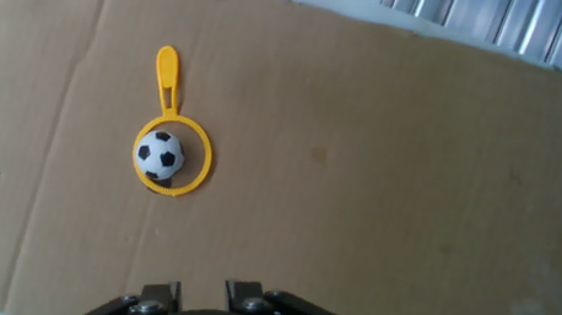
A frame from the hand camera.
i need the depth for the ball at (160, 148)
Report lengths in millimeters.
386 millimeters.
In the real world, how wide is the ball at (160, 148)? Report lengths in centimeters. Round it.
3 centimeters.
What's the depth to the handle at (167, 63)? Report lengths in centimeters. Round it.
42 centimeters.
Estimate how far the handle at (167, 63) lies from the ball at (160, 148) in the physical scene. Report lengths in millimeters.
71 millimeters.
